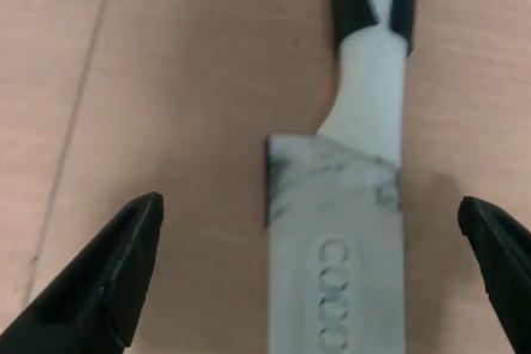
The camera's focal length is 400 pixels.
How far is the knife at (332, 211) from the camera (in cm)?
13.3
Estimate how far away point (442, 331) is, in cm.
13.2
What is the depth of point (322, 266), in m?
0.128
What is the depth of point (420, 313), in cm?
13.3
